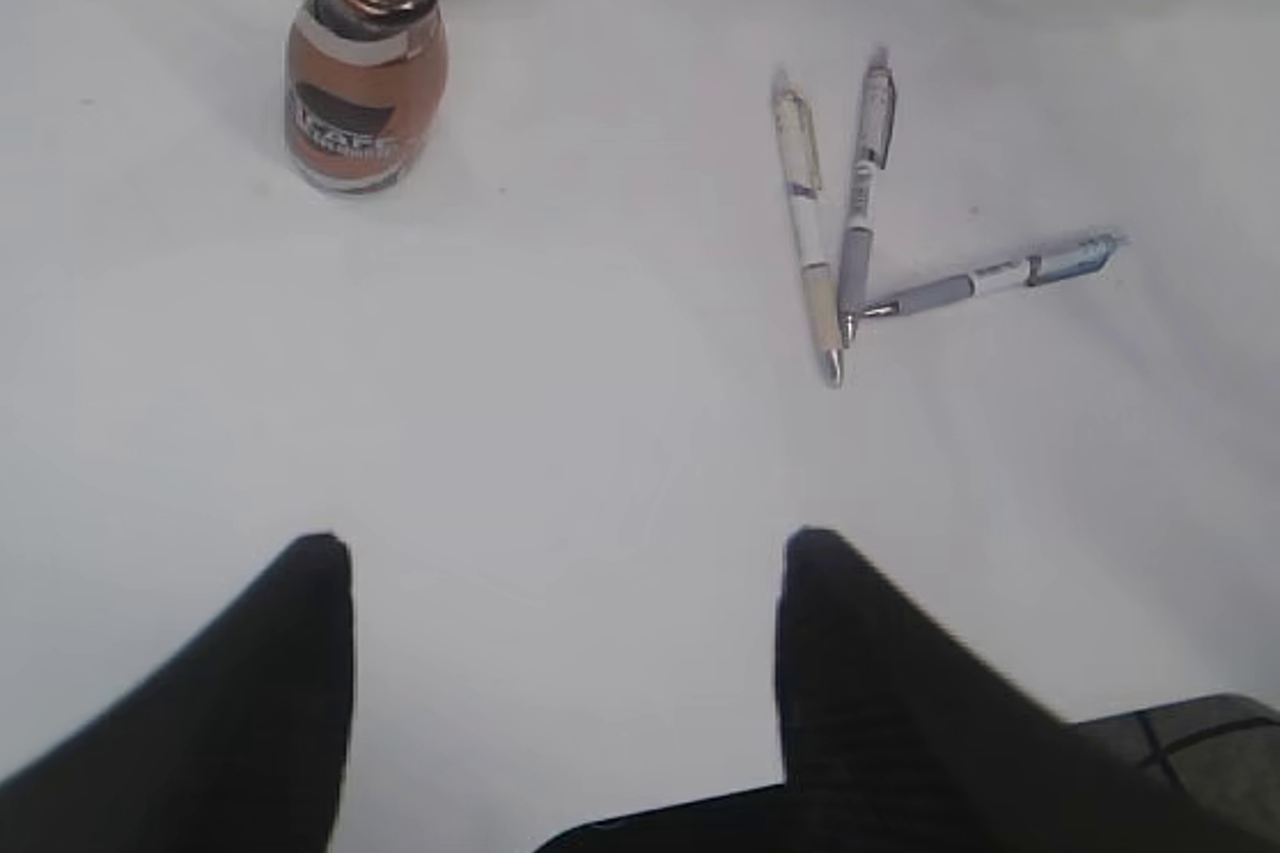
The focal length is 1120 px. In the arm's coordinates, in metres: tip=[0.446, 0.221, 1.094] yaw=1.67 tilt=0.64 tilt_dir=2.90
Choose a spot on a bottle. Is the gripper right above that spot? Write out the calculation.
Bottle: at (365, 53)
Spot straight below the gripper: (340, 590)
Error right in the picture ≈ -0.008 m, ignoring height (the point only appears right of the landing spot because of the viewpoint)
Error up in the picture ≈ 0.169 m
Picture right, in the arm's axes = (cos(yaw), sin(yaw)) = (cos(1.67), sin(1.67)) = (-0.099, 0.995)
Picture up, in the arm's axes = (-sin(yaw), cos(yaw)) = (-0.995, -0.099)
Move = error right * picture right + error up * picture up = -0.008 * (-0.099, 0.995) + 0.169 * (-0.995, -0.099) = (-0.167, -0.025) m
Target = tip + move = (0.446, 0.221) + (-0.167, -0.025) = (0.279, 0.196) m
Distance to move = sqrt((-0.167)^2 + (-0.025)^2) = 0.169 m
Lined up (within 0.02 m)? 0.169 >= 0.02, so no
